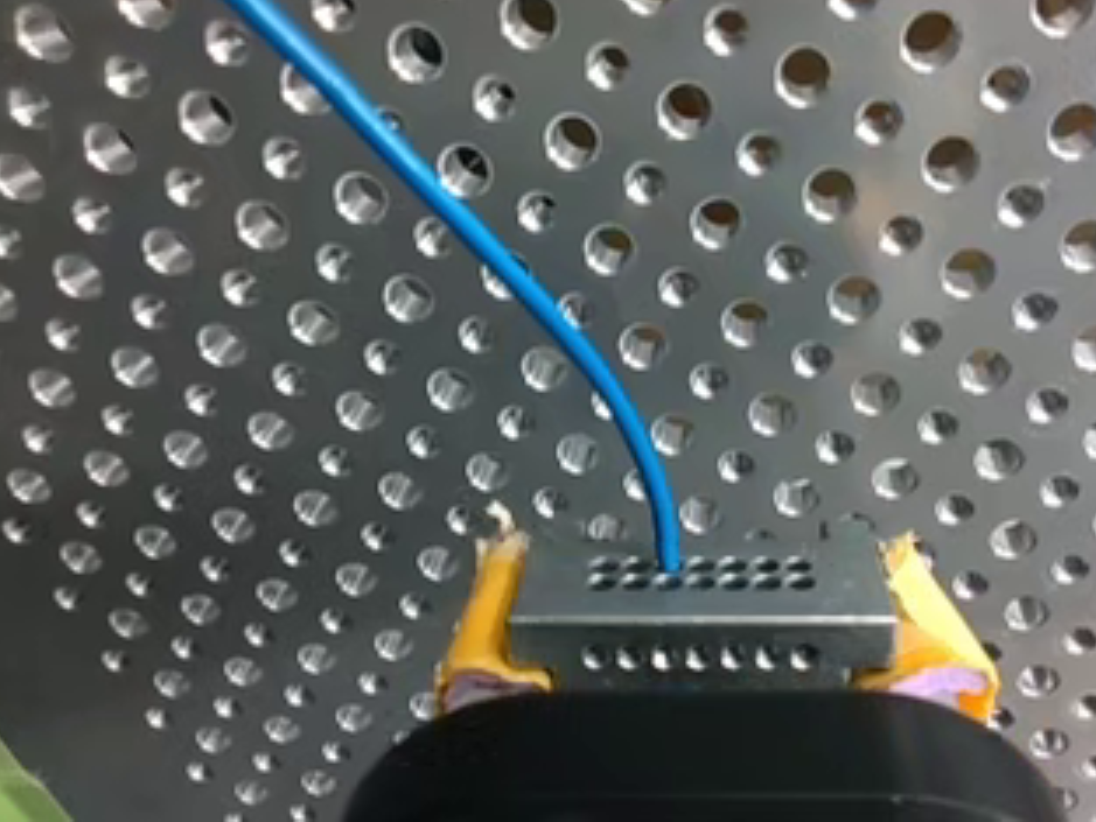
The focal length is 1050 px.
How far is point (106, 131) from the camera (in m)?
0.188
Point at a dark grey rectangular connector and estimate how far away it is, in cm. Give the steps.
Location: (765, 620)
Edge pixels: (512, 612), (890, 608)
Apparent span = sqrt((890 - 512)^2 + (612 - 608)^2) = 378 px
Real span: about 4.4 cm
Distance from the camera = focal length * real span / apparent span = 1050 * 4.4 / 378 = 12.2 cm
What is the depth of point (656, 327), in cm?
19.7
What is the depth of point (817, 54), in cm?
17.3
